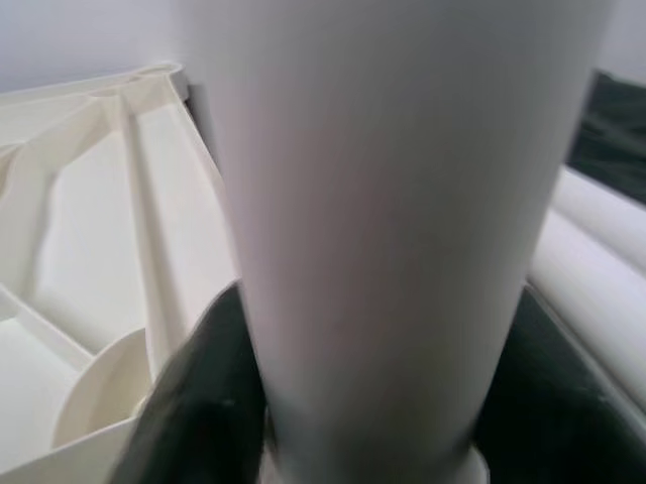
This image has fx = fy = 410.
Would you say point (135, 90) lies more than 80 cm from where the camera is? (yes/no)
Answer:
No.
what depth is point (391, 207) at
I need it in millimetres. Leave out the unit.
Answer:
47
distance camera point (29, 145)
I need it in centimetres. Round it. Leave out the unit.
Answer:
29
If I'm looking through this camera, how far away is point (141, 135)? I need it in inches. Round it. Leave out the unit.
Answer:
13
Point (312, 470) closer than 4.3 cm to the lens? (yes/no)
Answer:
No.
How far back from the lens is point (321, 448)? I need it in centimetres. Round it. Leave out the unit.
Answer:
6
